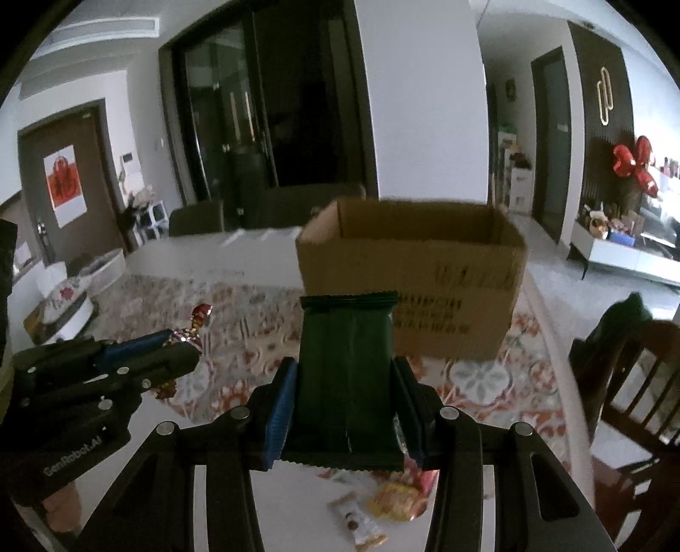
[request] Can you tell how much farther the camera is from pixel <536, 227> than from pixel <186, 252>?
[reply] 1636 millimetres.
[request] Is pixel <341, 109> more than 3100 millimetres from where the picture was taken? (Y/N)
[reply] N.
[request] Compute the depth of pixel <148, 185> in camera coordinates.
[reply] 1735 millimetres.
[request] which is deeper pixel <358, 304> or pixel <233, 424>
[reply] Pixel <358, 304>.
[request] What distance separates pixel <381, 323> from the camera?
[reply] 125 millimetres.
[request] What's the spatial distance between pixel <358, 304> and pixel <186, 252>?
[reply] 816 millimetres.
[request] Pixel <233, 424> is how far from pixel <536, 227>?
[reply] 3322 millimetres.
